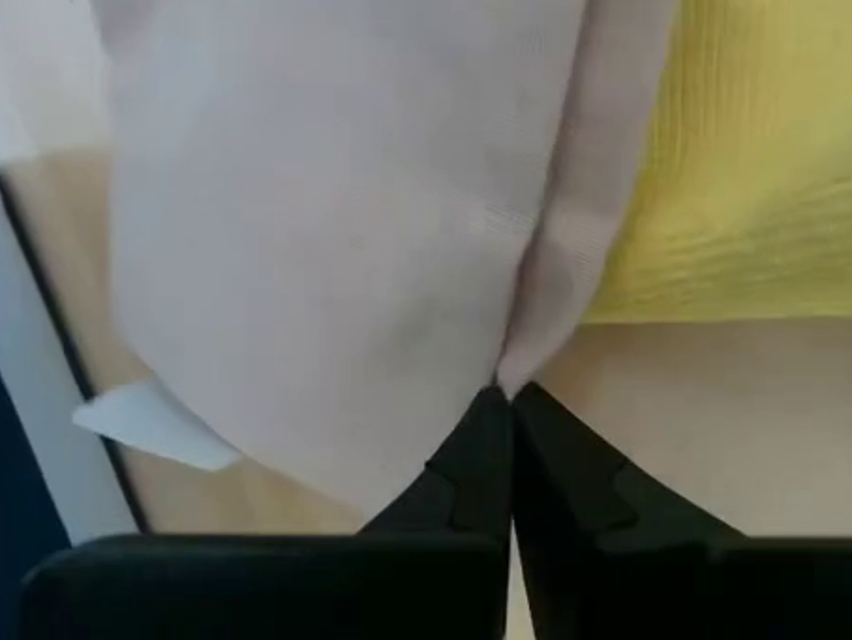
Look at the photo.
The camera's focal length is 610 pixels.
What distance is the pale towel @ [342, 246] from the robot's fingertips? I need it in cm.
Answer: About 5.6cm
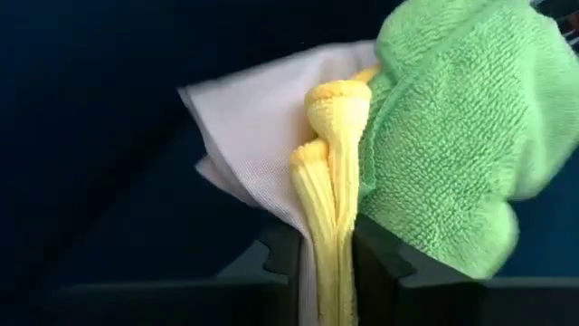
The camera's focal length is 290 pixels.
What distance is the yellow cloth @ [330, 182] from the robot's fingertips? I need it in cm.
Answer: About 2.7cm
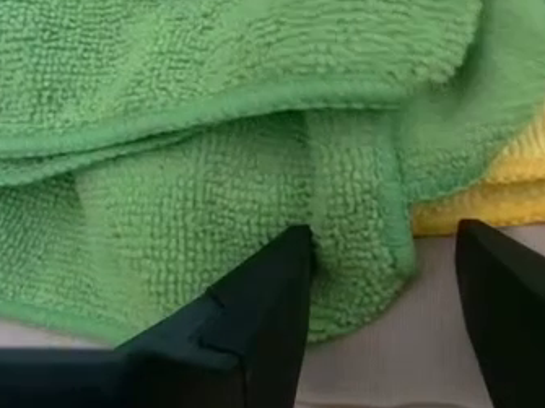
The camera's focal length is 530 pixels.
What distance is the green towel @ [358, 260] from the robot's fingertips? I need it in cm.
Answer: About 1.1cm
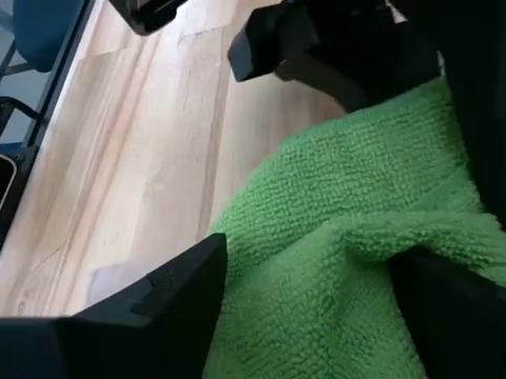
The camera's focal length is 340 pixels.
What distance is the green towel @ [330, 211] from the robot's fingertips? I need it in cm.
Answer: About 1.4cm
